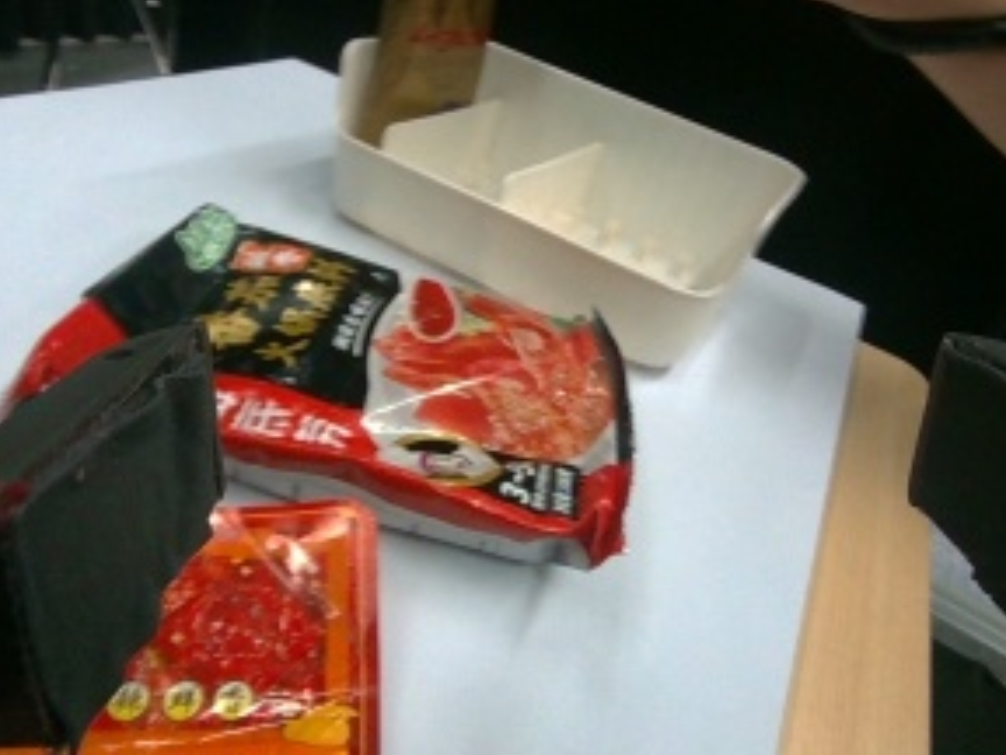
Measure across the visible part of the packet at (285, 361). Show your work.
Physical size ≈ 19.6 cm
Edges: (81, 303), (632, 461)
Size in the image = sqrt((632 - 81)^2 + (461 - 303)^2) = 573 px
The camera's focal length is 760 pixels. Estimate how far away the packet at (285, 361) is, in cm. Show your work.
Distance = focal length * physical size / size in the image = 760 * 19.6 / 573 = 26.0 cm
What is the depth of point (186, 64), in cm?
147.5
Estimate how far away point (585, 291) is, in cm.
36.5
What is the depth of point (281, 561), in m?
0.21
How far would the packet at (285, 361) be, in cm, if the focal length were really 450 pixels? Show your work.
Distance = focal length * physical size / size in the image = 450 * 19.6 / 573 = 15.4 cm
